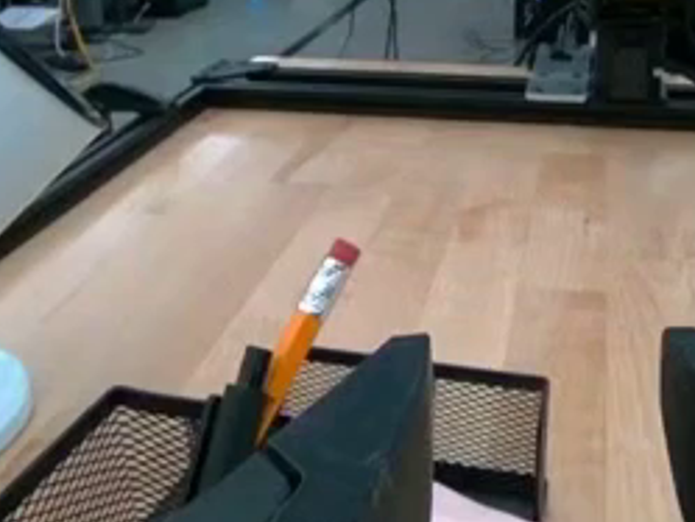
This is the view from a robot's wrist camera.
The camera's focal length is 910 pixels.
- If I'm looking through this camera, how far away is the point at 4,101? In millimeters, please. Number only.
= 315
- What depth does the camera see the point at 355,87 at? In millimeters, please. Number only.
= 806
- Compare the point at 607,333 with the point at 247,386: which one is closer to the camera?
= point at 247,386
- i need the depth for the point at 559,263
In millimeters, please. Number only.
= 517
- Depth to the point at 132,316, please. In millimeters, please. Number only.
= 489
